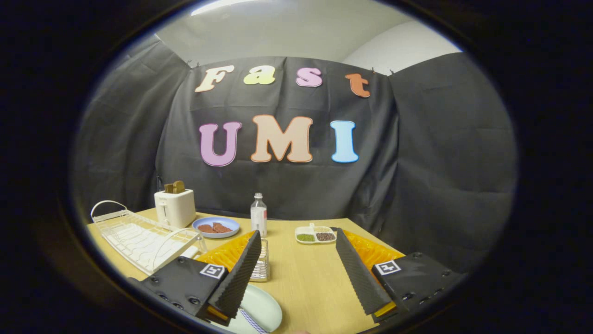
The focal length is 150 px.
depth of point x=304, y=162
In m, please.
0.884 m
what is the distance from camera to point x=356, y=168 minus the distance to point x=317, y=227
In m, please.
0.249 m
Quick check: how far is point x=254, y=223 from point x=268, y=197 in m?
0.368 m
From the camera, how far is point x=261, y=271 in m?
0.257 m
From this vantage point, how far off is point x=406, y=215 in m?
0.752 m
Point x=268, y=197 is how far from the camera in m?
0.867 m
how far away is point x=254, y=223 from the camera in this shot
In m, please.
0.501 m
